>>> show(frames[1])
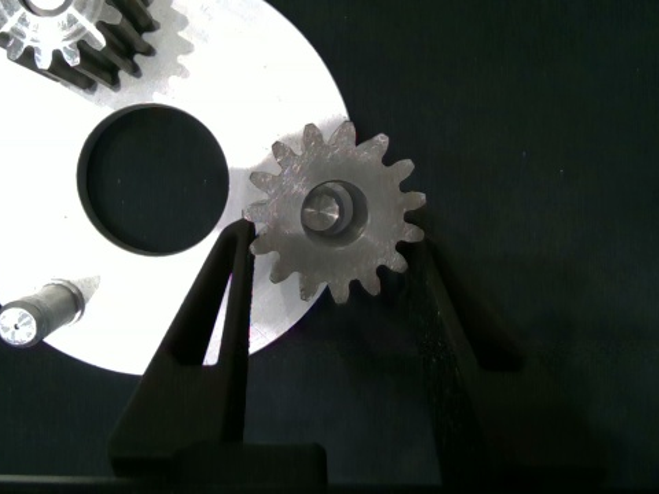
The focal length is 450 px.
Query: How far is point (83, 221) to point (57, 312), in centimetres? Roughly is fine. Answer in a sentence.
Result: Point (83, 221) and point (57, 312) are 3cm apart.
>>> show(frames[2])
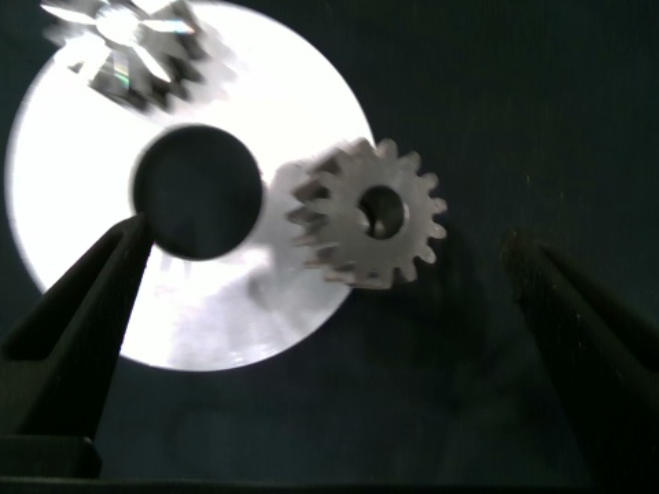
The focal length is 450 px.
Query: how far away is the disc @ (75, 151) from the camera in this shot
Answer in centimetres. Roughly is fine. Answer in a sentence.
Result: The camera sees the disc @ (75, 151) at a depth of 15cm.
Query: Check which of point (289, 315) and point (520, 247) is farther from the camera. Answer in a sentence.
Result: Between point (289, 315) and point (520, 247), the greater distance from the camera belongs to point (289, 315).
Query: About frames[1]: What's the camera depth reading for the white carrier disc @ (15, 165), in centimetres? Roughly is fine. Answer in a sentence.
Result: The distance from the camera to the white carrier disc @ (15, 165) is 14cm.
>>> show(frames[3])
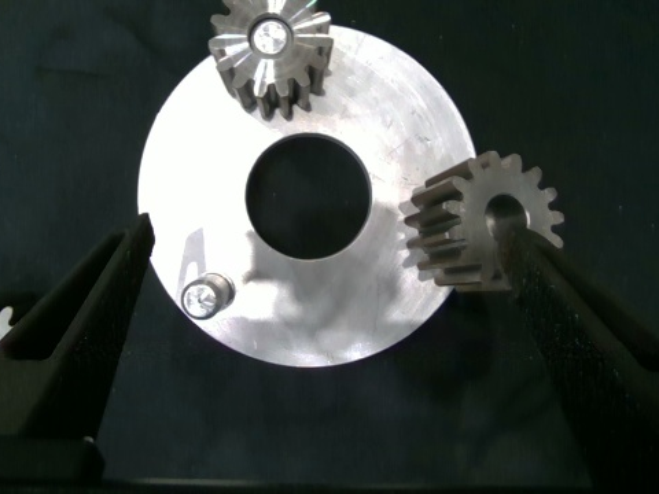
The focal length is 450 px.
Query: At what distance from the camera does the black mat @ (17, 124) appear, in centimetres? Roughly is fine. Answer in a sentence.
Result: The distance between the camera and the black mat @ (17, 124) comes out to 17cm.
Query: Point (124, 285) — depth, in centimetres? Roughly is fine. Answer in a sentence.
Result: The camera is separated from point (124, 285) by 10cm.
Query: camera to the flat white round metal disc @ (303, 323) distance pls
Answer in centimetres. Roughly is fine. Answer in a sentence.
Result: In this image, the depth of the flat white round metal disc @ (303, 323) is roughly 18cm.
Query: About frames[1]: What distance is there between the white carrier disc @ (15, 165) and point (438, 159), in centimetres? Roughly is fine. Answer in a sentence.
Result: Between the white carrier disc @ (15, 165) and point (438, 159), the distance is 14cm.
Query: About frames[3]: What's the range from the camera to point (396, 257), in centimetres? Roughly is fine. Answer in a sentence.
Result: Along the camera's viewing axis, point (396, 257) is 18cm out.
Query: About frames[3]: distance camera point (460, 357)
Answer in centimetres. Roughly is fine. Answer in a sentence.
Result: The depth of point (460, 357) is 19cm.
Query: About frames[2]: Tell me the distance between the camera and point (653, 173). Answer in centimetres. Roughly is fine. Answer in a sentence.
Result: Point (653, 173) has a depth from the camera of 19cm.
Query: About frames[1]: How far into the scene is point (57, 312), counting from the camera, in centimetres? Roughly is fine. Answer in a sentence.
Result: The estimated depth of point (57, 312) from the camera is 13cm.
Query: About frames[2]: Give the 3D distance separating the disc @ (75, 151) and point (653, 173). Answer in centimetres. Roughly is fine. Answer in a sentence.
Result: The Euclidean distance from the disc @ (75, 151) to point (653, 173) measures 23cm.
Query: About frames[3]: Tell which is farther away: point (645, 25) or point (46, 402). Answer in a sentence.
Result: Checking point (645, 25) against point (46, 402), the farther from the camera turns out to be point (645, 25).
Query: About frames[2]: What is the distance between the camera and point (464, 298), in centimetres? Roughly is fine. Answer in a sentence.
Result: Point (464, 298) lies at roughly 19cm from the camera.
